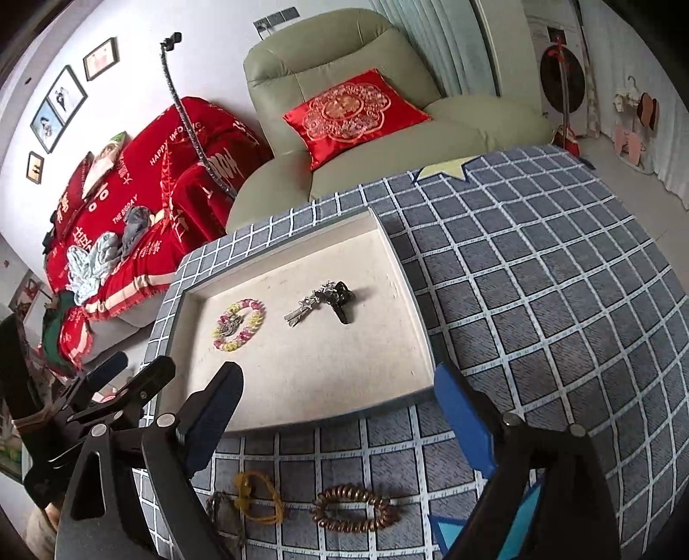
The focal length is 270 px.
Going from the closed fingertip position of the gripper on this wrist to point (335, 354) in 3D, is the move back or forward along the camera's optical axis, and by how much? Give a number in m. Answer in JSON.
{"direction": "forward", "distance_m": 0.100}

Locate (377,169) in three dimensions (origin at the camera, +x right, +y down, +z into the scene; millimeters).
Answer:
(98, -303, 587)

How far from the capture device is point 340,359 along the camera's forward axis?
22.5 centimetres

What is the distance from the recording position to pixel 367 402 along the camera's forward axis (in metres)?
0.194

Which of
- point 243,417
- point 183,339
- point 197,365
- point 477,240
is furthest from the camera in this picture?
point 183,339

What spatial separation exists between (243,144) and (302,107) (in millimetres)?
494

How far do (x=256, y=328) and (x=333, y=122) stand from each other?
2.394 feet

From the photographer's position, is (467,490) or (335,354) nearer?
(467,490)

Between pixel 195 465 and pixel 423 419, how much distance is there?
0.517 ft

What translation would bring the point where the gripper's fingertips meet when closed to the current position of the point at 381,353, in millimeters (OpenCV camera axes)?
(35, 13, 86)

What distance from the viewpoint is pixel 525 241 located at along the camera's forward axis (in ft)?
0.717

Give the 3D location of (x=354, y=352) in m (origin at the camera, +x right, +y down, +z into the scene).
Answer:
(0.015, 0.050, 0.224)

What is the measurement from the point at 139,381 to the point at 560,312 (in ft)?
1.053

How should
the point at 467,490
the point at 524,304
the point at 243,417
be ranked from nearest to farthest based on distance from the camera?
the point at 467,490, the point at 524,304, the point at 243,417

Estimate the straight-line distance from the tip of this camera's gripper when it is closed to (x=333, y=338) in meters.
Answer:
0.111

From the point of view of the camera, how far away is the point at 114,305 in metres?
1.031

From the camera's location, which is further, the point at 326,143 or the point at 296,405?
the point at 326,143

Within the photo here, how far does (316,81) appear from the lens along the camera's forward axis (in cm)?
83.0

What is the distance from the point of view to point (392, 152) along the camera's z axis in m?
0.600

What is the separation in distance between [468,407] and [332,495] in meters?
0.139

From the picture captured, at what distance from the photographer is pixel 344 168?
65.5 centimetres

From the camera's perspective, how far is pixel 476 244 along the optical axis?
0.242m

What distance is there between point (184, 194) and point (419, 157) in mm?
730

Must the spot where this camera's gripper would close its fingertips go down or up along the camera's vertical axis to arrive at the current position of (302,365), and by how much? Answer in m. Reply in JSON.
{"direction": "down", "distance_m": 0.029}

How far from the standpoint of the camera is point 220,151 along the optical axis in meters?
0.966

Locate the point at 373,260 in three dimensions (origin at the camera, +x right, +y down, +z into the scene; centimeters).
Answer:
(3.9, -3.6, 27.9)

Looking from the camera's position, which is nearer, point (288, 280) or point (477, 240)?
point (477, 240)
